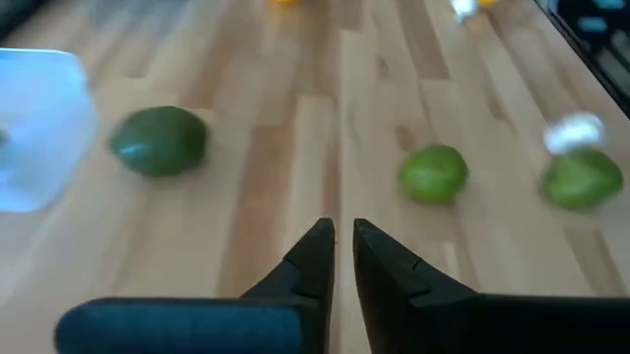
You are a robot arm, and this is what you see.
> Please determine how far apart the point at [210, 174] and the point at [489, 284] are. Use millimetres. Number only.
232
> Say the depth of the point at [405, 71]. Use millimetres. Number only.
372
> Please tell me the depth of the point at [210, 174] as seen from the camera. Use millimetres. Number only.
270
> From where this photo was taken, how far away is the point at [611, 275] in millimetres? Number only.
232
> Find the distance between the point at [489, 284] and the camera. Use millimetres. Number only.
224
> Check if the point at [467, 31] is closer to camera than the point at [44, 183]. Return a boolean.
false
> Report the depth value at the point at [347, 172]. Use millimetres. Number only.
278
